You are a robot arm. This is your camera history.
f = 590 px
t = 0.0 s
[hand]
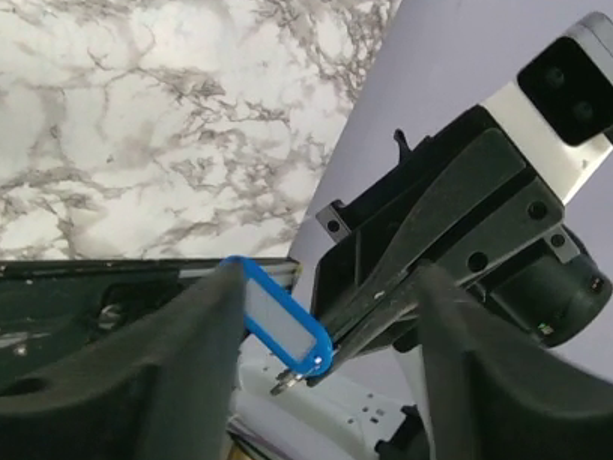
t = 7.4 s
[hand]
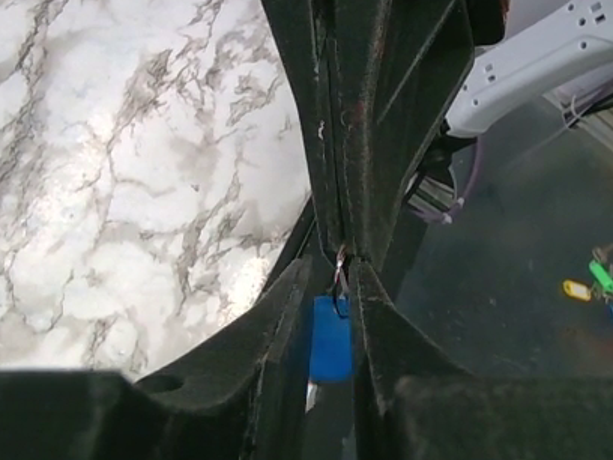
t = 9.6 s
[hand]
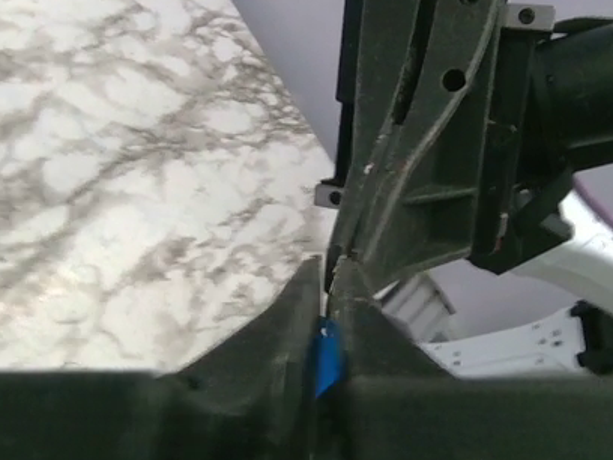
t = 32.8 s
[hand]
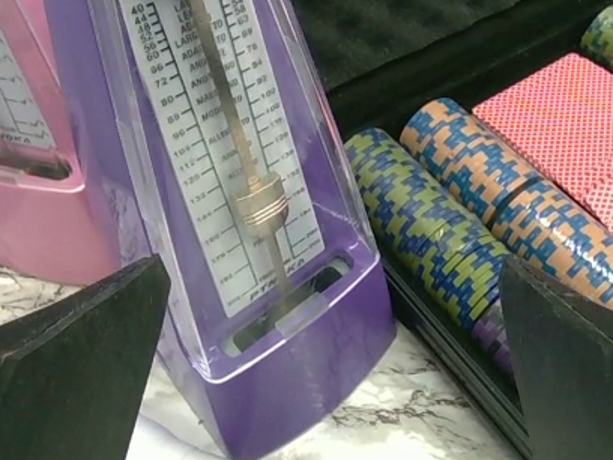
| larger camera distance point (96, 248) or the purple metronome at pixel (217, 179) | point (96, 248) |
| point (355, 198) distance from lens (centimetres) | 20.6 |
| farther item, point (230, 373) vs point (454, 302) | point (454, 302) |
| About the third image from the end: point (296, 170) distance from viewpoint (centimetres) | 65.5 |
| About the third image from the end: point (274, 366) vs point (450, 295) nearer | point (274, 366) |
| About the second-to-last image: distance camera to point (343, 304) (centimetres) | 11.1 |
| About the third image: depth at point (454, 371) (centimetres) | 60.0 |
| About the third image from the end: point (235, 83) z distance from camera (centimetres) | 65.1 |
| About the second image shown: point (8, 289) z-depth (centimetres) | 51.1 |
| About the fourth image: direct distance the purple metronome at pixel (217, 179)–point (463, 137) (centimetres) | 15.9 |
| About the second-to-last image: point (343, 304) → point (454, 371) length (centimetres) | 52.6 |
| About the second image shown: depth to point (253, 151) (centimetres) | 63.8 |
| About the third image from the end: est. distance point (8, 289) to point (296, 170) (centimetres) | 30.0 |
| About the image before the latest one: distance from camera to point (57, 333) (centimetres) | 57.7 |
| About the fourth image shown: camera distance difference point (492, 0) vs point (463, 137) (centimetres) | 5.9 |
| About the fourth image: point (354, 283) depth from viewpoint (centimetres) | 22.0 |
